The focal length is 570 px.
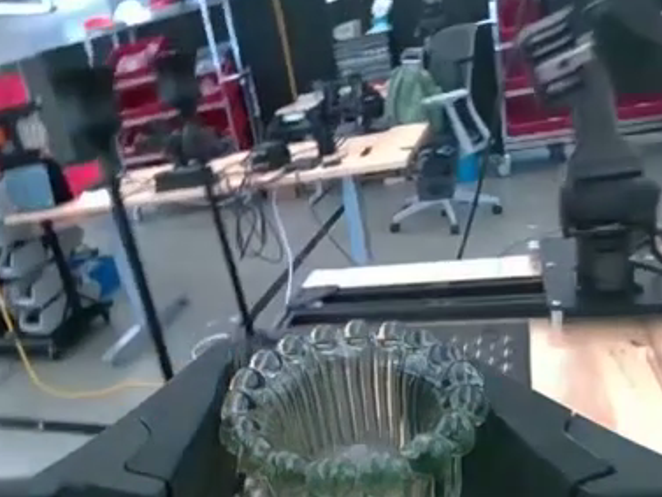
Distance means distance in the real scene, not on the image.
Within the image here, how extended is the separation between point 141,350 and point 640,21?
2.66 metres

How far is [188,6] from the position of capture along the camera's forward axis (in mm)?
4646

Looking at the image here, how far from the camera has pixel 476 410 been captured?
0.268ft

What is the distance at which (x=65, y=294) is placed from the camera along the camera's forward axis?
2.85 m

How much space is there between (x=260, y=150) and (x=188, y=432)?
217.4 cm

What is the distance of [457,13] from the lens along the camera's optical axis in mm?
3937

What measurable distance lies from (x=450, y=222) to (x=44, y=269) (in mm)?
2311

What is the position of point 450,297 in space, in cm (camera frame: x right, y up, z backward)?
(14.6, -6.2, -71.8)

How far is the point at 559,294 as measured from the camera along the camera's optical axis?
63.9cm

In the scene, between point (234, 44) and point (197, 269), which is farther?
point (234, 44)

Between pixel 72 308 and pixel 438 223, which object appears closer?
pixel 72 308

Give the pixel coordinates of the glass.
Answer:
(355, 445)

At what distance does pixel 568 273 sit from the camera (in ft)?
2.23

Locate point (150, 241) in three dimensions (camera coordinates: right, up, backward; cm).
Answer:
(-142.8, 5.4, -438.3)

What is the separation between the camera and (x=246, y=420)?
0.08m

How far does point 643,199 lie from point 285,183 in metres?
1.54

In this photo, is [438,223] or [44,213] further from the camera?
[438,223]

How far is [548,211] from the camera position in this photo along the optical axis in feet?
11.06
